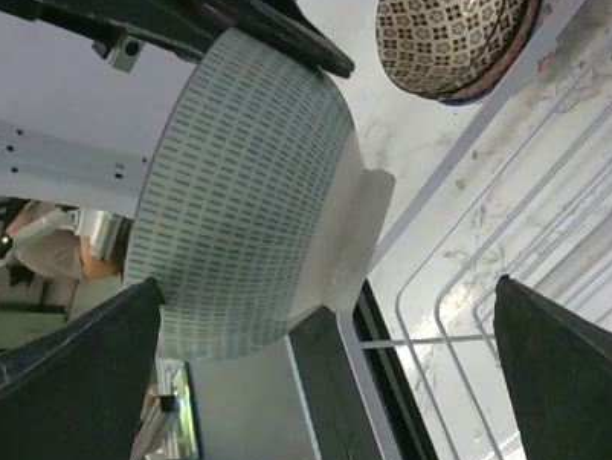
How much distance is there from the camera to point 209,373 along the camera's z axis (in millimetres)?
877

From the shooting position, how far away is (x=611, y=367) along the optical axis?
0.088 meters

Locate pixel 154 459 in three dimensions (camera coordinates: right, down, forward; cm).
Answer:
(-24.7, 37.5, 99.7)

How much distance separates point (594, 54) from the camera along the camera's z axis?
0.355 metres

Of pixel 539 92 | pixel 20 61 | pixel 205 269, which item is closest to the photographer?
pixel 205 269

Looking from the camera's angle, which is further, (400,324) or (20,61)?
(20,61)

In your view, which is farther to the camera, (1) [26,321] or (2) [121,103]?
(1) [26,321]

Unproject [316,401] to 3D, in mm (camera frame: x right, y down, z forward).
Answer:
(11, 169, 597)

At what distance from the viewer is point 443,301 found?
1.495 ft

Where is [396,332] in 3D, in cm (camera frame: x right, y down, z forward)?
(7.6, 8.6, 50.5)

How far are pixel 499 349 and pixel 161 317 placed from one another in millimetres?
85

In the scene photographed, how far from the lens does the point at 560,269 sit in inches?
14.32

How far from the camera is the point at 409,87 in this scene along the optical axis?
37.7 cm

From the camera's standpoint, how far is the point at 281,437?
0.657 m

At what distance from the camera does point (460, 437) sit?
426mm

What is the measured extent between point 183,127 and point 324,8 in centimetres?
58.8

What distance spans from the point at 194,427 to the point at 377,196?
2.530 feet

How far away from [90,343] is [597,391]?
0.086 metres

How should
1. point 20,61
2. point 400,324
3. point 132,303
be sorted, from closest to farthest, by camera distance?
point 132,303 < point 400,324 < point 20,61

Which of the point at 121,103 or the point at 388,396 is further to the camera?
the point at 121,103

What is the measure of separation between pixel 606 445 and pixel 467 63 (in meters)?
0.286

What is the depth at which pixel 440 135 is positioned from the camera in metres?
0.479

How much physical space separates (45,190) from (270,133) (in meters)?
0.427
